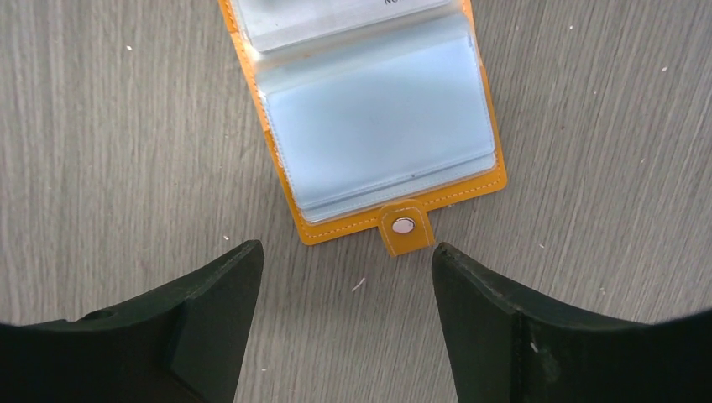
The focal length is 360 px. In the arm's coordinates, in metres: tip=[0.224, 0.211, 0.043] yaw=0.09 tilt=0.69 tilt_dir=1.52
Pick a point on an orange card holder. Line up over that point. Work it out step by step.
Orange card holder: at (364, 69)
Where the gripper would land: (339, 234)
Error right in the picture ≈ 0.011 m
Error up in the picture ≈ 0.074 m
Picture right, in the arm's axes = (cos(yaw), sin(yaw)) = (cos(0.09), sin(0.09)) = (0.996, 0.090)
Picture up, in the arm's axes = (-sin(yaw), cos(yaw)) = (-0.090, 0.996)
Move = error right × picture right + error up × picture up = 0.011 × (0.996, 0.090) + 0.074 × (-0.090, 0.996) = (0.004, 0.075) m
Target = tip + move = (0.224, 0.211) + (0.004, 0.075) = (0.228, 0.286) m
Distance to move = √(0.004² + 0.075²) = 0.075 m
Lined up before moving (within 0.02 m)? 0.075 ≥ 0.02, so no
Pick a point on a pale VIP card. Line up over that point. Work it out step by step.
Pale VIP card: at (280, 23)
Where the gripper would land: (339, 234)
Error right in the picture ≈ -0.024 m
Error up in the picture ≈ 0.092 m
Picture right, in the arm's axes = (cos(yaw), sin(yaw)) = (cos(0.09), sin(0.09)) = (0.996, 0.090)
Picture up, in the arm's axes = (-sin(yaw), cos(yaw)) = (-0.090, 0.996)
Move = error right × picture right + error up × picture up = -0.024 × (0.996, 0.090) + 0.092 × (-0.090, 0.996) = (-0.032, 0.089) m
Target = tip + move = (0.224, 0.211) + (-0.032, 0.089) = (0.192, 0.300) m
Distance to move = √((-0.032)² + 0.089²) = 0.095 m
Lined up before moving (within 0.02 m)? 0.095 ≥ 0.02, so no
